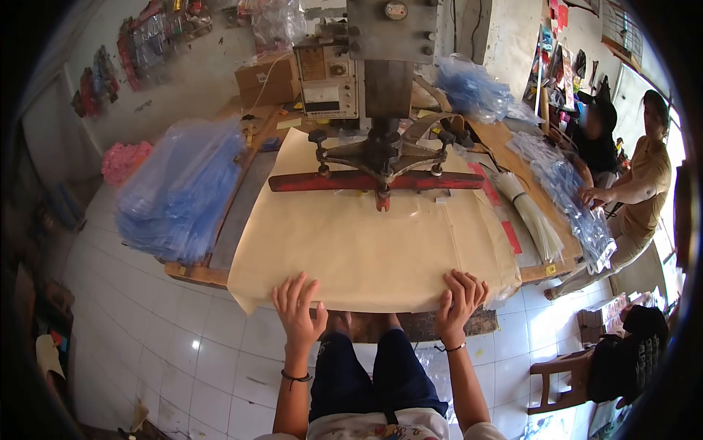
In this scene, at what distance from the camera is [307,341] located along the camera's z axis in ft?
1.22

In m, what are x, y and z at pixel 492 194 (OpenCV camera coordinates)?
(0.377, -0.057, 0.493)

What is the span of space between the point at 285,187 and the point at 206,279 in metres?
0.26

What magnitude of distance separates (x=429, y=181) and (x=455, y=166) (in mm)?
171

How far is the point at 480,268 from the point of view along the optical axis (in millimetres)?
378

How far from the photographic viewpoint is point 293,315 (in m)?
0.37

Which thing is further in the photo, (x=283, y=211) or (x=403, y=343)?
(x=403, y=343)

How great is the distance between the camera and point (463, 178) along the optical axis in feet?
1.50

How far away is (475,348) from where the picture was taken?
0.94 metres

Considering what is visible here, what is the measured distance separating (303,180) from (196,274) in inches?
12.46

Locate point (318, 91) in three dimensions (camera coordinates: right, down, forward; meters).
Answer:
(-0.076, -0.331, 0.533)

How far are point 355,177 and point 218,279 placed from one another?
354 mm

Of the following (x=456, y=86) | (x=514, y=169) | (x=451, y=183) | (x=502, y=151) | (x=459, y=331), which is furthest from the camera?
(x=456, y=86)

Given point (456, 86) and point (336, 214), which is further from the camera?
point (456, 86)

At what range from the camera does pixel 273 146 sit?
64.2cm

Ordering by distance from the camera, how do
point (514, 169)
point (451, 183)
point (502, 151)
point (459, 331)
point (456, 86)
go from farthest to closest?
point (456, 86)
point (502, 151)
point (514, 169)
point (451, 183)
point (459, 331)

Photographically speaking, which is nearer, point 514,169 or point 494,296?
point 494,296

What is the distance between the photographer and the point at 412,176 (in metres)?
0.45

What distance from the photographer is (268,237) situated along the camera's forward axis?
0.45 m

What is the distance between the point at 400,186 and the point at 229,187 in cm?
40.3

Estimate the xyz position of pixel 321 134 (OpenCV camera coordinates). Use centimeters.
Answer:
(-4.5, -14.8, 38.6)

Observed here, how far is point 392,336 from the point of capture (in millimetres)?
604

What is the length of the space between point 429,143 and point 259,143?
0.54 m
